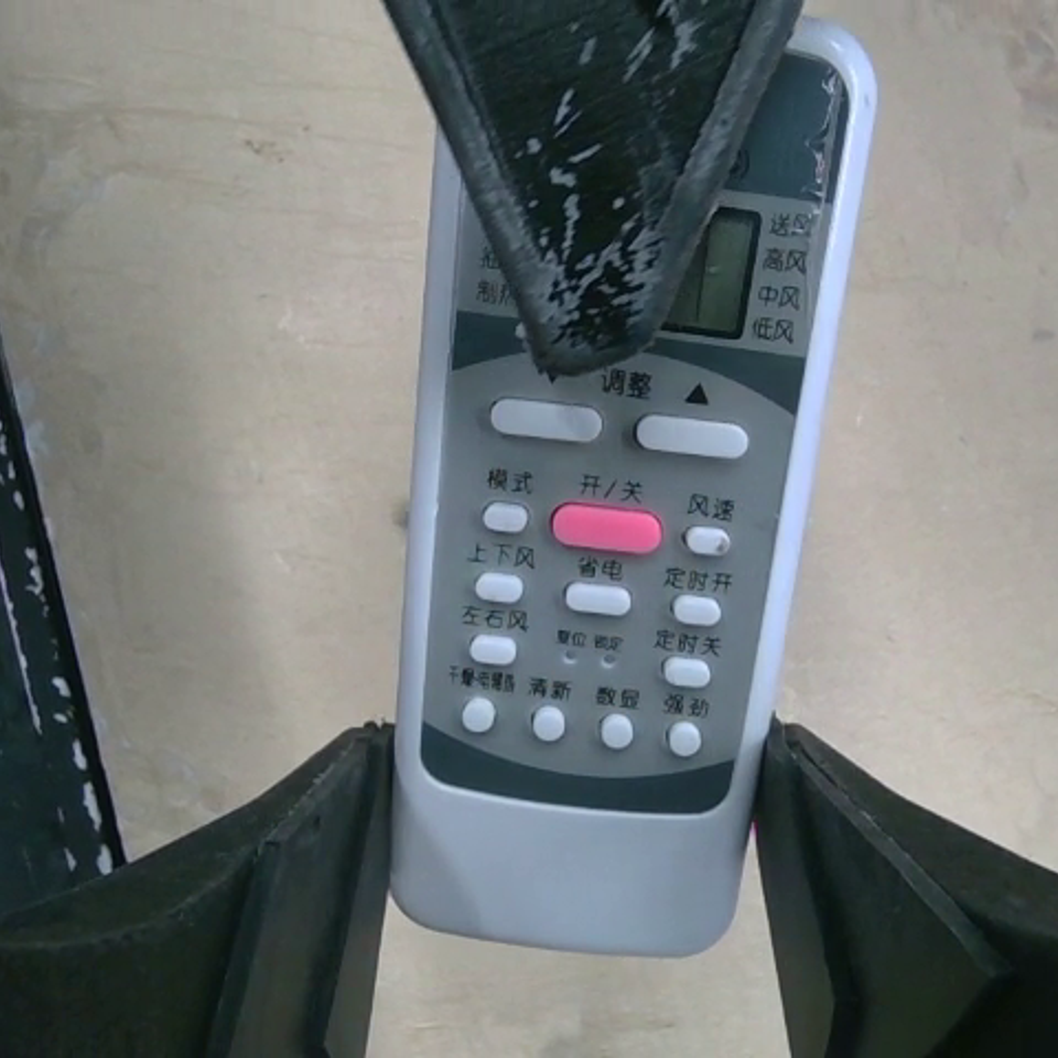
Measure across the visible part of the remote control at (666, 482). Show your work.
Physical span ≈ 5.2 cm
Opposite edges: (414, 444), (806, 503)
Span in the image = sqrt((806 - 414)^2 + (503 - 444)^2) = 396 px
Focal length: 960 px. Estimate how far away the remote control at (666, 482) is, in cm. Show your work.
Depth = focal length * physical span / span in the image = 960 * 5.2 / 396 = 12.6 cm
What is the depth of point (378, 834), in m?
0.122
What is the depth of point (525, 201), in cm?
9.7
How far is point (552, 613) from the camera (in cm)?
12.9
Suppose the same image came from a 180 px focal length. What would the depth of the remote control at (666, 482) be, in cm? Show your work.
Depth = focal length * physical span / span in the image = 180 * 5.2 / 396 = 2.4 cm
